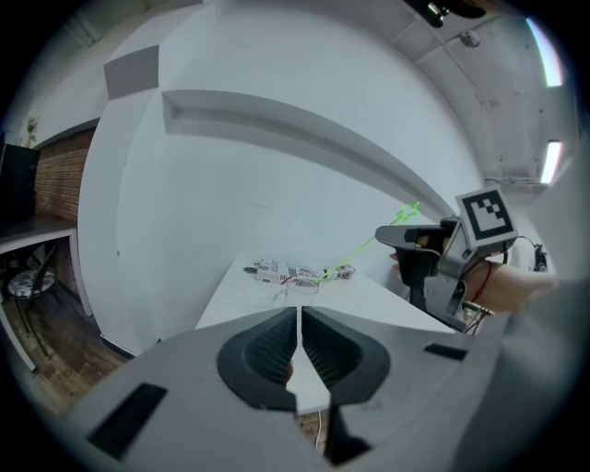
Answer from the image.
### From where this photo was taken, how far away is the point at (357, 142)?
The camera is separated from the point at (357, 142) by 24.2 inches.

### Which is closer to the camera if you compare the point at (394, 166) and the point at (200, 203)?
When the point at (394, 166) and the point at (200, 203) are compared by distance to the camera, the closer is the point at (200, 203).

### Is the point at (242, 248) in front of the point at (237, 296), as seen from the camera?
nope

